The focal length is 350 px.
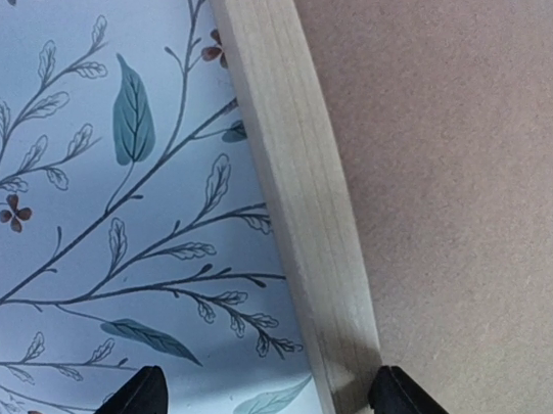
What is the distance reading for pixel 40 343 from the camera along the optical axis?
0.096 meters

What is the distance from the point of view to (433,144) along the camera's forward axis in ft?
0.389

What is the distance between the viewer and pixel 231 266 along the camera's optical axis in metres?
0.108

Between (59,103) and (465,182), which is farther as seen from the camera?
(465,182)

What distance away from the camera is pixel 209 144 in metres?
0.104

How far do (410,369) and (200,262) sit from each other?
94mm

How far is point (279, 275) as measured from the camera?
0.112 m

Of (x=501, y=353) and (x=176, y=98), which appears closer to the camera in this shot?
(x=176, y=98)

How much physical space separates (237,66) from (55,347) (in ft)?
0.360

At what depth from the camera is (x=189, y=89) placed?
101 millimetres

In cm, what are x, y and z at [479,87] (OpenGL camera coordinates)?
(8.4, 4.9, -12.2)

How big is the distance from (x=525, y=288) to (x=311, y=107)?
0.451ft

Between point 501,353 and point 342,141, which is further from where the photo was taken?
point 501,353

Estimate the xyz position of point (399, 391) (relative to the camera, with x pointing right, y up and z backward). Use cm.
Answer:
(3.1, -4.7, -7.7)

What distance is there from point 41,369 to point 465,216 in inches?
6.72

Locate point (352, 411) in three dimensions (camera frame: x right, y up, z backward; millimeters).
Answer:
(25, -66, -98)

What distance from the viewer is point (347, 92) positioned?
0.110 metres

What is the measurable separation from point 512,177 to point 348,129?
0.083 m

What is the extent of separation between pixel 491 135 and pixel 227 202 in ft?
0.360

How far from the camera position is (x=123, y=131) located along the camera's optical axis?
9.8cm

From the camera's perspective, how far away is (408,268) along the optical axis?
0.120 meters
